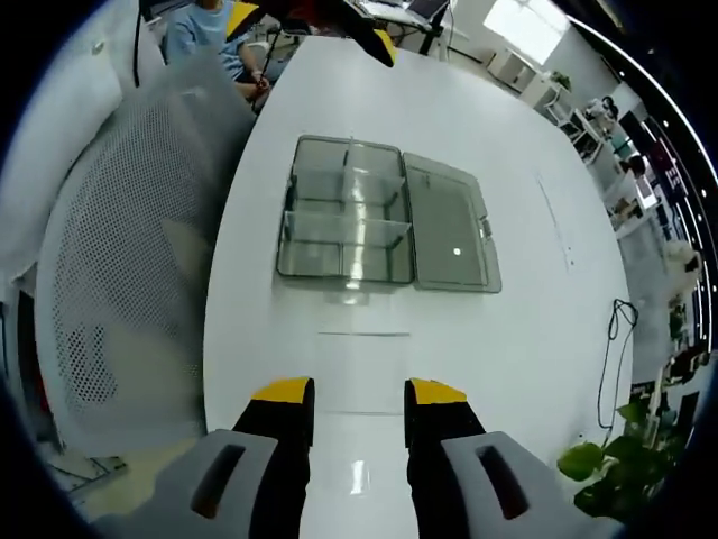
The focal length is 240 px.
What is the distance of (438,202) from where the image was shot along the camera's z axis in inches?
10.08

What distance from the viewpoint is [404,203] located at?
23.2 centimetres

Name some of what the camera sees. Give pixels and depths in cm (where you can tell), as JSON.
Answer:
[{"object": "box", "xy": [309, 259], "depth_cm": 22.9}, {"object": "grey mesh chair", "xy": [123, 259]}, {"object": "thin clear strip", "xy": [366, 334]}]

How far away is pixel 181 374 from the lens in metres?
0.159

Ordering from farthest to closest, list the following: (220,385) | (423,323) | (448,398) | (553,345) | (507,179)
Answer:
(507,179)
(553,345)
(423,323)
(220,385)
(448,398)

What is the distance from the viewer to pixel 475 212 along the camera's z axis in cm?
26.7

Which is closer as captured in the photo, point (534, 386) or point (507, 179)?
point (534, 386)

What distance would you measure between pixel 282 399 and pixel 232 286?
16.0 cm

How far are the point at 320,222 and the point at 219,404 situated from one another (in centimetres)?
19.8

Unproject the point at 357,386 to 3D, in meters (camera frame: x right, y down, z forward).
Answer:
(-0.003, 0.105, 0.205)

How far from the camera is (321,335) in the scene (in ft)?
0.698

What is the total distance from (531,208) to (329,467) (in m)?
0.494

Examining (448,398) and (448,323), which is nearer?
(448,398)

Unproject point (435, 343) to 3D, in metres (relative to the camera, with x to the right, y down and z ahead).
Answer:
(0.079, 0.072, 0.233)

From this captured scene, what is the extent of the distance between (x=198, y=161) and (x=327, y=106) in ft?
0.722

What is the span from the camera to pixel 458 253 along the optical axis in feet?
0.802

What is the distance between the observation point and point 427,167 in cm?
26.3

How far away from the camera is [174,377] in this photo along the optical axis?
0.493ft
